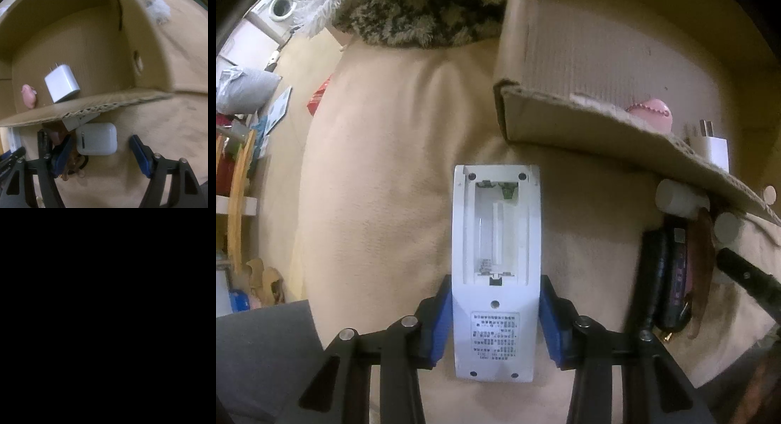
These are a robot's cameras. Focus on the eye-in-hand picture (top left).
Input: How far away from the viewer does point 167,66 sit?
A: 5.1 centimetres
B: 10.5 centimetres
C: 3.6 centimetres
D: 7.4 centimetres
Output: C
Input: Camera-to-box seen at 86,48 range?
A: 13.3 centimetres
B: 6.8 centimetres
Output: A
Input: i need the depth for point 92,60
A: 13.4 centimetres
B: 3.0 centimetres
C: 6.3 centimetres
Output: A
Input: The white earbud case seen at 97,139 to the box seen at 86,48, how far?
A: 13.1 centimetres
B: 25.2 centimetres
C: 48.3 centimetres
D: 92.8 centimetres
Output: A
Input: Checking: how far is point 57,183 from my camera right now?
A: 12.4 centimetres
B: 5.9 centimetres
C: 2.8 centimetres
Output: A
